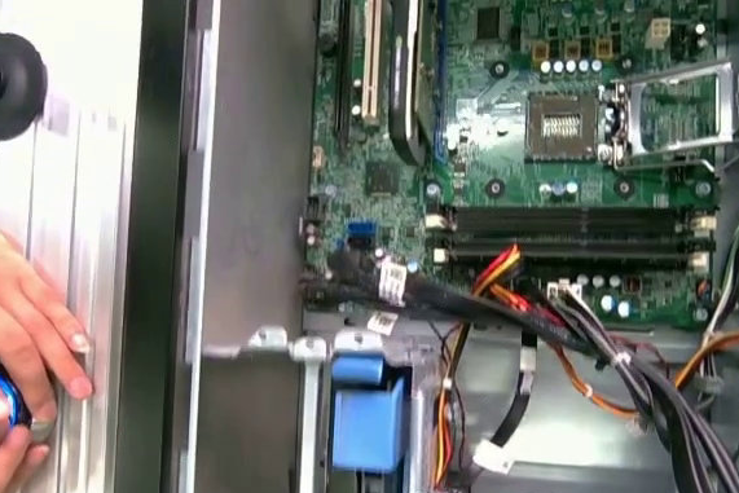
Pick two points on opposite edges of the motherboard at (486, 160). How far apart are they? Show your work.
Real span ≈ 23.0 cm
Endpoints: (312, 158), (697, 164)
Span in the image = sqrt((697 - 312)^2 + (164 - 158)^2) = 385 px
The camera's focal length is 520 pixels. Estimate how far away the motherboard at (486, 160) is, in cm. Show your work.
Distance from the camera = focal length * real span / span in the image = 520 * 23.0 / 385 = 31.1 cm
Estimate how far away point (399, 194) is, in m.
0.322
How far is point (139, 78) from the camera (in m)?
0.181
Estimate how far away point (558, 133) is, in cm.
30.6
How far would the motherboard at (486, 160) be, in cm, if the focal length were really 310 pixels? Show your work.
Distance from the camera = focal length * real span / span in the image = 310 * 23.0 / 385 = 18.5 cm
